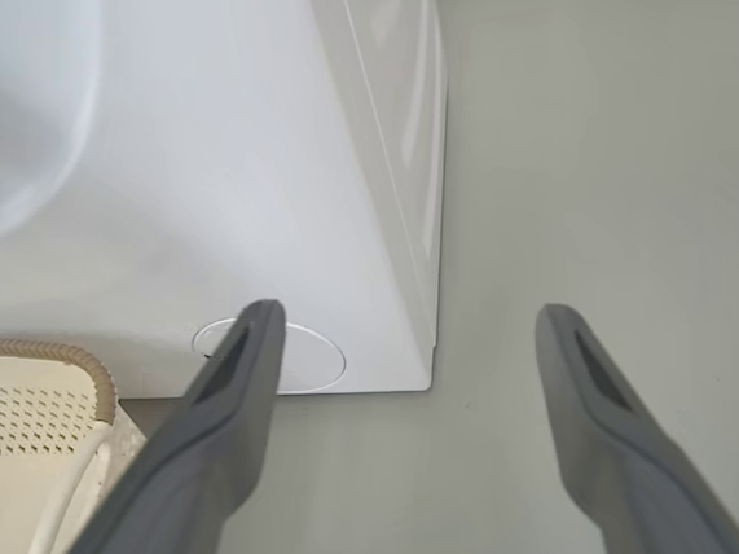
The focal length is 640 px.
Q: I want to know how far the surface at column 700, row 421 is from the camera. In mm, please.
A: 404
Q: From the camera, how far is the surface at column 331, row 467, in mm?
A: 449
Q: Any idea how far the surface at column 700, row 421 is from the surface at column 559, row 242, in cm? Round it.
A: 18
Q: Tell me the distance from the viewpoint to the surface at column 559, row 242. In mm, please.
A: 521
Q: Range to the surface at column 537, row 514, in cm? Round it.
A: 40
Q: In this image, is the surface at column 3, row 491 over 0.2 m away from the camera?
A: yes
